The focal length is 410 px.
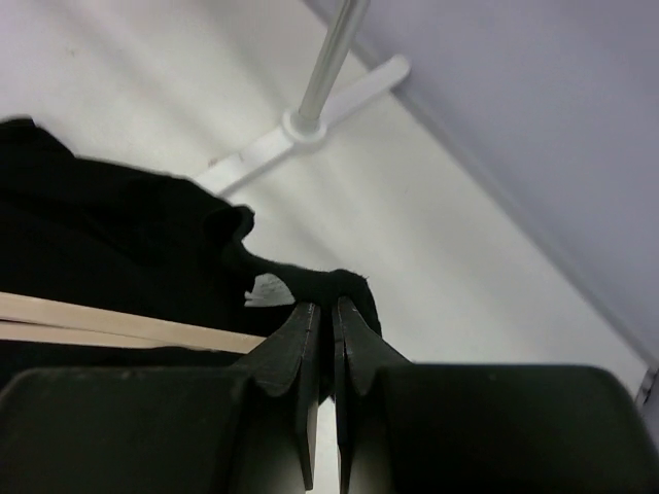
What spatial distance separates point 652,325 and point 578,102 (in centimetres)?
34.7

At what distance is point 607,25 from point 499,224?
268mm

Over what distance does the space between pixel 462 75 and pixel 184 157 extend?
0.35m

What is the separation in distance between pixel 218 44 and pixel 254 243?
26.1 centimetres

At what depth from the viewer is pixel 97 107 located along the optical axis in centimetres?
44.0

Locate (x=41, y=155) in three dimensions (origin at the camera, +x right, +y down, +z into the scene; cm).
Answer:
(-26.6, -8.4, 37.5)

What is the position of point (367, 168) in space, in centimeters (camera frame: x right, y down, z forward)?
(5.4, -10.1, 52.9)

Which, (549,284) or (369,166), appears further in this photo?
(549,284)

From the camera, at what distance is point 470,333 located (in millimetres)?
514

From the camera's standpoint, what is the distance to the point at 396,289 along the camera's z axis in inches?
19.60

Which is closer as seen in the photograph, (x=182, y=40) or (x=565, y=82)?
(x=565, y=82)

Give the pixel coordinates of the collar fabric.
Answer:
(345, 283)

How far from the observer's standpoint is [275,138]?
0.48 metres

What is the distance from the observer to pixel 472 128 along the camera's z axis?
550 millimetres

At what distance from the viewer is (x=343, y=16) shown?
12.72 inches

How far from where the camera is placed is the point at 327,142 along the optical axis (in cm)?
52.0

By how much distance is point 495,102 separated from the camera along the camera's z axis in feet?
1.65

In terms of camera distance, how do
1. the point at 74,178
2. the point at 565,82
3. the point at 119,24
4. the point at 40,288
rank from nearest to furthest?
the point at 40,288 → the point at 74,178 → the point at 565,82 → the point at 119,24
